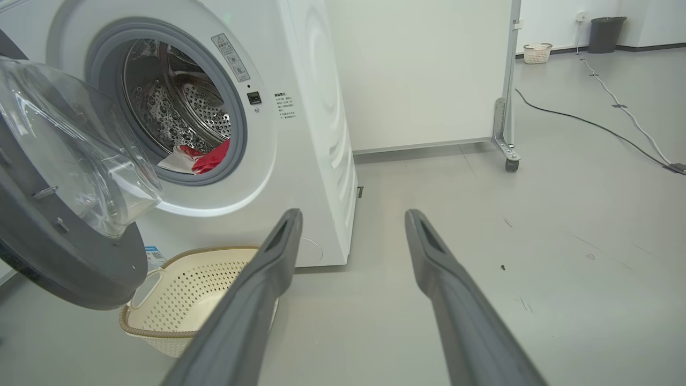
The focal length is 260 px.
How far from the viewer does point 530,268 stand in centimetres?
63.8

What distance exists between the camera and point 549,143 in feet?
3.69

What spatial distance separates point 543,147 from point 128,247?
1.41 metres

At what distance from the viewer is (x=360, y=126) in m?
1.11

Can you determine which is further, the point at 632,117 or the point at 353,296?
the point at 632,117

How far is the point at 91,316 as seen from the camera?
29.59 inches

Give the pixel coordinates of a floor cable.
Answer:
[589,122]

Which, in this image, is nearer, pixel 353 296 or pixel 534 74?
pixel 353 296

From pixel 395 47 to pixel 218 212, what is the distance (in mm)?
797

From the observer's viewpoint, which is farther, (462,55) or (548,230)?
(462,55)

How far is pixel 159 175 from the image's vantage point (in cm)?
61.0

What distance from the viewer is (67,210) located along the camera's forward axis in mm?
312

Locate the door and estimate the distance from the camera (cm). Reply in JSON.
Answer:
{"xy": [65, 258], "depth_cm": 27.3}

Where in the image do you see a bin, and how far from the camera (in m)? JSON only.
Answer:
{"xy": [605, 34], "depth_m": 2.114}

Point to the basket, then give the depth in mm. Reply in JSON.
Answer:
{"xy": [181, 300], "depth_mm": 668}

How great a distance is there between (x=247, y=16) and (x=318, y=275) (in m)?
0.59

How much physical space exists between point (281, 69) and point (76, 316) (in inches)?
37.52

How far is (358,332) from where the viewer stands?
58.1 cm

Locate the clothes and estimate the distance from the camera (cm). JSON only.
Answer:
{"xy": [206, 157], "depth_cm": 63.3}

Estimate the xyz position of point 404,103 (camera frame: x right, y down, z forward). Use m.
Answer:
(0.243, -0.417, 1.037)

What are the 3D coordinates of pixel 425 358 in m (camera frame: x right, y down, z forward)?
(0.161, 0.286, 0.512)

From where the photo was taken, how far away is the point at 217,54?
17.88 inches
